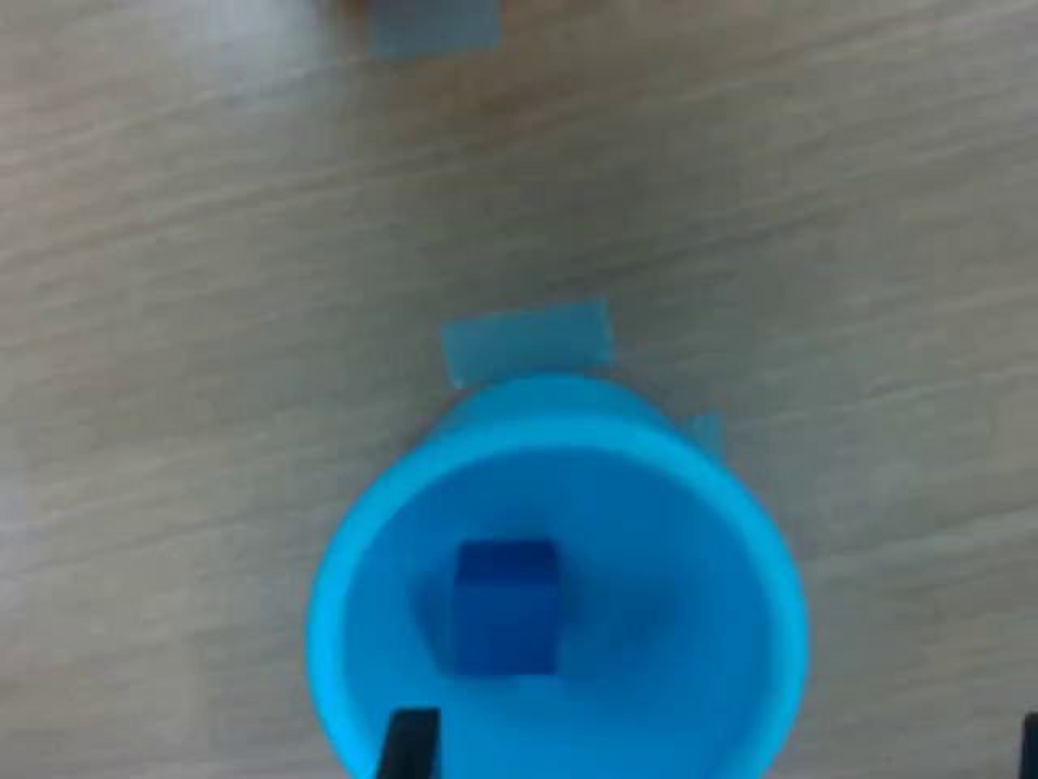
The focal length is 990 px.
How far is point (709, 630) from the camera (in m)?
0.24
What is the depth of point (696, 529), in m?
0.25
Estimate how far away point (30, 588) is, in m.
0.28
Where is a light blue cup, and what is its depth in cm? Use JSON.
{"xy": [678, 680], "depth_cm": 24.9}
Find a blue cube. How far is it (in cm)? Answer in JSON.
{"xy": [506, 580], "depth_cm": 24.5}
